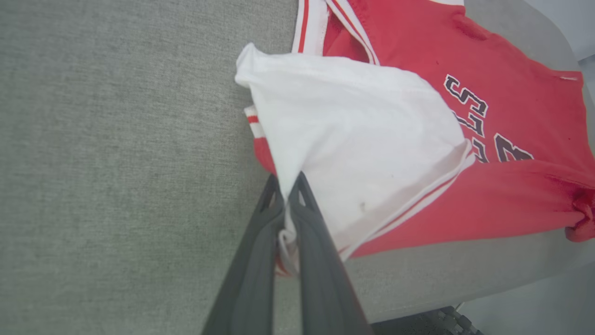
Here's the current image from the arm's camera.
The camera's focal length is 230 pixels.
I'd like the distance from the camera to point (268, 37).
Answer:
Looks like 0.166 metres.
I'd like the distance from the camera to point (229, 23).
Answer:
Looks like 0.159 metres.
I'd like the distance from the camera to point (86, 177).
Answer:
Looks like 0.117 metres.
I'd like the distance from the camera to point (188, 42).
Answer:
Looks like 0.146 metres.
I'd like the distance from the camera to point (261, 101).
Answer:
Looks like 0.123 metres.
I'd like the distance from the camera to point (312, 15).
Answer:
Looks like 0.176 metres.
